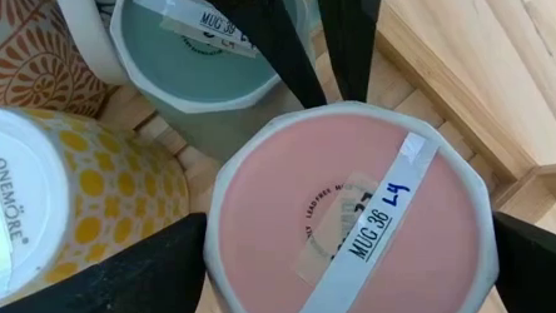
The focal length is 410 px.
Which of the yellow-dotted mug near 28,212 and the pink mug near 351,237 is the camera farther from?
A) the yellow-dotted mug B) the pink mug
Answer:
A) the yellow-dotted mug
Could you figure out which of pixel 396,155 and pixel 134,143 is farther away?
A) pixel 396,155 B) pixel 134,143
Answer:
B) pixel 134,143
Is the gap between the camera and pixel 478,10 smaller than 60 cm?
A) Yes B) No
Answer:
A) Yes
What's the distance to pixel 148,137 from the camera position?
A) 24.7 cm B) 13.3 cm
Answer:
A) 24.7 cm
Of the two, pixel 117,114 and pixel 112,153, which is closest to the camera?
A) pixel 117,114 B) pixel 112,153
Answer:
B) pixel 112,153
